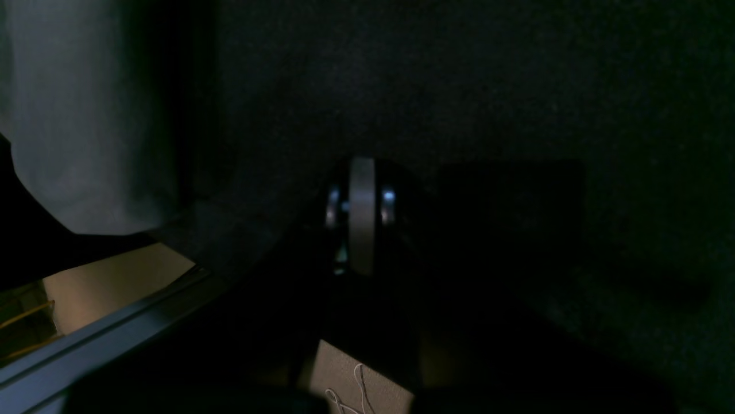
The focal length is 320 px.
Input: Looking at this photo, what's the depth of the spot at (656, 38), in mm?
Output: 74mm
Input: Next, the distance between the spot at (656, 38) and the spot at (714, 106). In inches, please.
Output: 0.8in
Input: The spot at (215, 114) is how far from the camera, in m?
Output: 0.144m
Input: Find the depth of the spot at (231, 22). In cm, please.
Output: 12.6cm
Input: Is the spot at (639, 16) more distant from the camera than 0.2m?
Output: nope
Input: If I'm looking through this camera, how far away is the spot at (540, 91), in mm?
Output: 87mm
